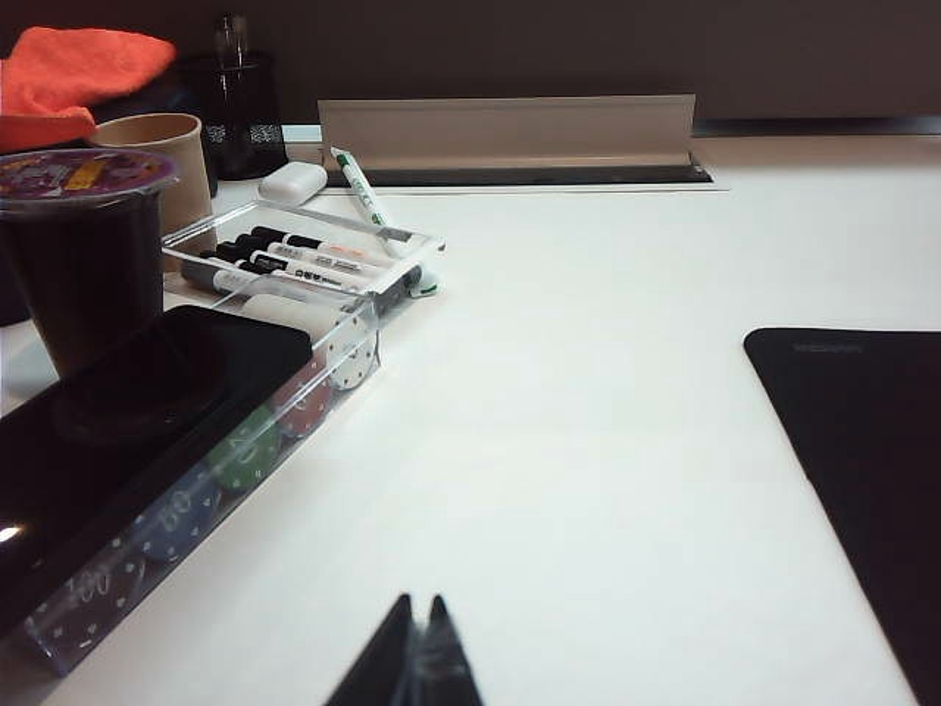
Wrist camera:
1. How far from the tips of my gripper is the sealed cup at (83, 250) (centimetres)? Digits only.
25.9
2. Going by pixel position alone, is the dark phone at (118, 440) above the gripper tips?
yes
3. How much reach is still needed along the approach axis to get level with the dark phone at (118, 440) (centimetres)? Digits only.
13.0
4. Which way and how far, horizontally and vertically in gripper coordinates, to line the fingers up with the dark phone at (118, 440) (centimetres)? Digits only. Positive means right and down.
[-12.3, 6.5]
